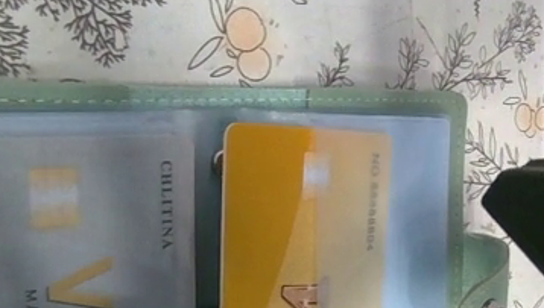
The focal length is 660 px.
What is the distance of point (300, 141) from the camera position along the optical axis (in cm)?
14.6

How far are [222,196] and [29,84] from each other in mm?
45

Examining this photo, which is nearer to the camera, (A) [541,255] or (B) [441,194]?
(A) [541,255]

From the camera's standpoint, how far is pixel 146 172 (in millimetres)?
143

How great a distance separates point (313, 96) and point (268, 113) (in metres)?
0.014

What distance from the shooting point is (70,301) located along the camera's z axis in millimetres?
135

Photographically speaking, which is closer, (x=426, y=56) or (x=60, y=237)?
(x=60, y=237)

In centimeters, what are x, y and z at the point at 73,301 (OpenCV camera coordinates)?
(-3.9, 3.0, 13.5)

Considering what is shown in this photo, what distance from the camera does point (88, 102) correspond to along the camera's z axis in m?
0.136

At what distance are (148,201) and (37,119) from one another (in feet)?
0.087

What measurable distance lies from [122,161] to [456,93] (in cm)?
10.1

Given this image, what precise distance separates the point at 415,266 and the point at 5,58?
113 mm

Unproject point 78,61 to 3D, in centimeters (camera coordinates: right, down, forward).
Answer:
(-3.6, -1.7, 13.5)

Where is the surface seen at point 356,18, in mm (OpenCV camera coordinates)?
(22, -34, 170)

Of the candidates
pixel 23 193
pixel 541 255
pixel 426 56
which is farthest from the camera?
pixel 426 56

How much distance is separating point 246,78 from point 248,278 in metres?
0.046

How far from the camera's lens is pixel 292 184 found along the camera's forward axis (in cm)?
14.5

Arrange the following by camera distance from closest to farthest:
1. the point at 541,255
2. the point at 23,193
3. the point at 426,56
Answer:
the point at 23,193 → the point at 541,255 → the point at 426,56

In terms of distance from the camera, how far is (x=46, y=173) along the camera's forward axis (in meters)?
0.133

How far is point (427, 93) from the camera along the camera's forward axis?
0.607 feet

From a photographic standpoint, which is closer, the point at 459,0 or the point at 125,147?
the point at 125,147

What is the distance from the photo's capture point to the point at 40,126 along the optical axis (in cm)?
13.2

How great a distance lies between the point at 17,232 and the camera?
0.427 ft
